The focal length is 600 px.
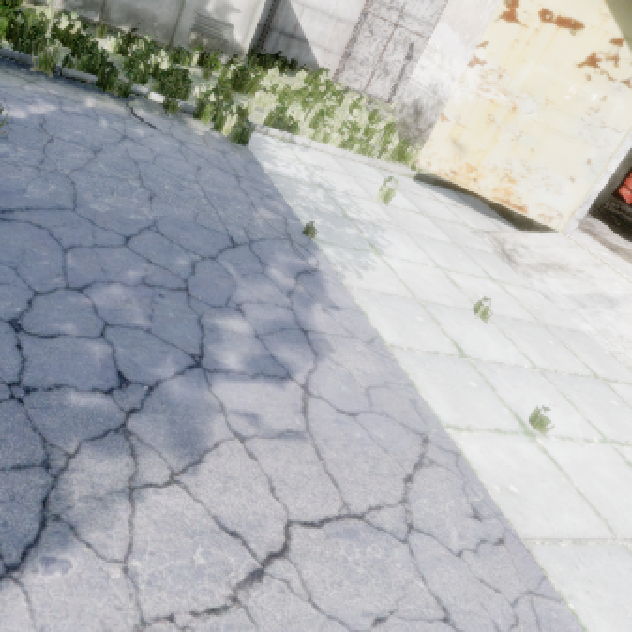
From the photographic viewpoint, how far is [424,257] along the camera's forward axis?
27.5 feet

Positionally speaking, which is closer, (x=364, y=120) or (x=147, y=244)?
(x=147, y=244)

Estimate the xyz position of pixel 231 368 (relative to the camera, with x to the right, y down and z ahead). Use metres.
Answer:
(-0.64, 0.37, 4.46)

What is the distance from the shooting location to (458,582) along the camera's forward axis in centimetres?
379

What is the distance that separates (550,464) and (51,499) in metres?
3.99

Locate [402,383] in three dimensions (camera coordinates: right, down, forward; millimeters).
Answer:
(701, 545, 5362)

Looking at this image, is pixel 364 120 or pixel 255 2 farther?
pixel 364 120

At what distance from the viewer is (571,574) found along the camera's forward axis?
4309 mm

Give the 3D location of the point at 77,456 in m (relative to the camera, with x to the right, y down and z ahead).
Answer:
(-1.30, 0.75, 3.22)

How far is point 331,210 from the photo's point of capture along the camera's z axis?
27.6ft

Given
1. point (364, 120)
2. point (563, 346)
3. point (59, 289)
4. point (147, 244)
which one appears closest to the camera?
point (59, 289)

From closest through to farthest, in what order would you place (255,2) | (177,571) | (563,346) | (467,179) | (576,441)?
(177,571)
(576,441)
(563,346)
(467,179)
(255,2)

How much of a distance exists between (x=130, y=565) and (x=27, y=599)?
48 centimetres

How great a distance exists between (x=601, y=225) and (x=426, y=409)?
10.3 m

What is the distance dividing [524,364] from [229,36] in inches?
433

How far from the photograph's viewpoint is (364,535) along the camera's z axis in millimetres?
3742

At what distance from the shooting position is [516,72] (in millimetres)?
10232

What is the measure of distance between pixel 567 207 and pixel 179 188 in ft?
24.0

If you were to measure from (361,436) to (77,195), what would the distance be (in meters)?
3.52

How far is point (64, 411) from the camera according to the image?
3418mm

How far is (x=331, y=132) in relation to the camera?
11316 millimetres

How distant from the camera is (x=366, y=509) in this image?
12.9 feet

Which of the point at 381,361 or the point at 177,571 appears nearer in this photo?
the point at 177,571
